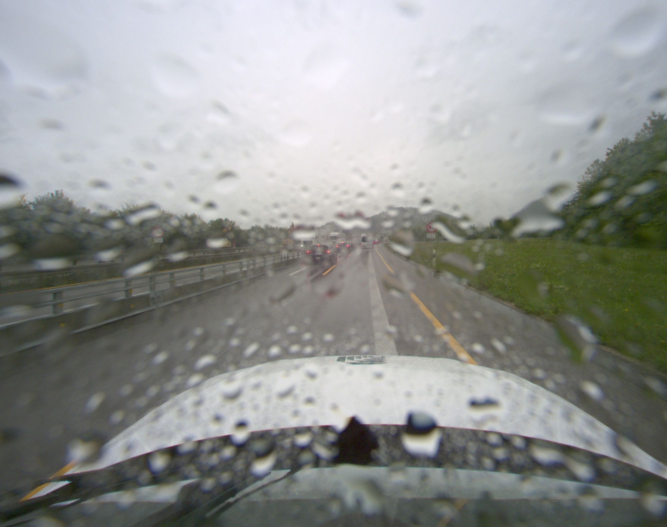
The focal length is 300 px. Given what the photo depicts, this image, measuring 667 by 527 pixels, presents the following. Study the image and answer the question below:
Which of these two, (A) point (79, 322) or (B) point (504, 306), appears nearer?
(A) point (79, 322)

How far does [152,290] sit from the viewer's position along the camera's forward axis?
8.37 metres

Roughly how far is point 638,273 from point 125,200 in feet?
88.9

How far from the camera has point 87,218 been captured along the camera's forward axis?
43.0 meters

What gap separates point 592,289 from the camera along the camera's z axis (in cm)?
857

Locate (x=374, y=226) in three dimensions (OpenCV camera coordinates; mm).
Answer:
(2962, -2549, 20551)

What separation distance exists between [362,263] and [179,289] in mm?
36439

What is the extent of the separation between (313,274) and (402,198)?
781 centimetres

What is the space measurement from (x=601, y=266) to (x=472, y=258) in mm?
9519

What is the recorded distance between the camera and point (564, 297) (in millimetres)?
6672

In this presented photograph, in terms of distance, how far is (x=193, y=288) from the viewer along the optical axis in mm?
8856

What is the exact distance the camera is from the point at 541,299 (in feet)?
22.7

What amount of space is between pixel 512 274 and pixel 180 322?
43.1 feet

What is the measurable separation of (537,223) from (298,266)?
228 ft

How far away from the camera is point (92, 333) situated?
22.3ft

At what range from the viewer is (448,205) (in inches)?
756

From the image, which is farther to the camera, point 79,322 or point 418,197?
point 418,197

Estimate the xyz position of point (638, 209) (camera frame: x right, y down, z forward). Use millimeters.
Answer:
(27011, -4690, 24179)

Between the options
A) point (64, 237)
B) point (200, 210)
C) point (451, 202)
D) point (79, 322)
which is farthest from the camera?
point (64, 237)

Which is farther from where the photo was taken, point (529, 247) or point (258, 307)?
point (529, 247)

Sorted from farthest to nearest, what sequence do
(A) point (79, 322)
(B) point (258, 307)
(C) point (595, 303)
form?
(B) point (258, 307), (C) point (595, 303), (A) point (79, 322)

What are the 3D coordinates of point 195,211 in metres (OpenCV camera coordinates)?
(-9.55, -3.68, 21.81)

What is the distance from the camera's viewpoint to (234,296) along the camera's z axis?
1153cm
